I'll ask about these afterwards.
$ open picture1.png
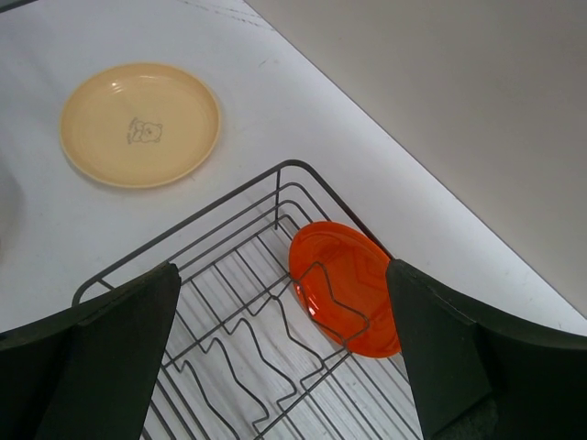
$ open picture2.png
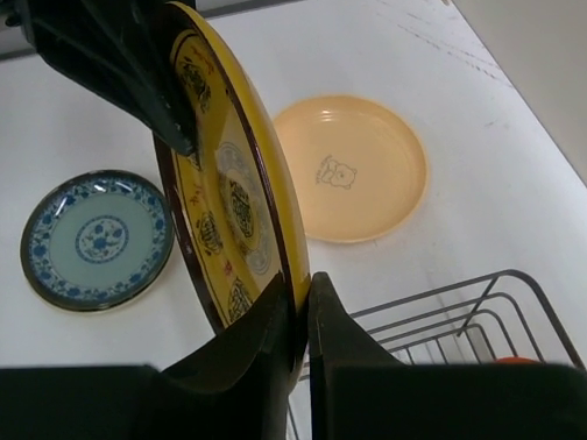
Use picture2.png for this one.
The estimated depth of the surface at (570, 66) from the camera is 0.510 m.
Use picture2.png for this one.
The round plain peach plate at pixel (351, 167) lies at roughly 0.538 m from the camera.
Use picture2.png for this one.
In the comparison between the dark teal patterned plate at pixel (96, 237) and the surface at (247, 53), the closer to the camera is the dark teal patterned plate at pixel (96, 237).
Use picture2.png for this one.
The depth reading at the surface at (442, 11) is 0.674 m.
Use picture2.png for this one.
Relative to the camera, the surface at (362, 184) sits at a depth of 0.528 m.
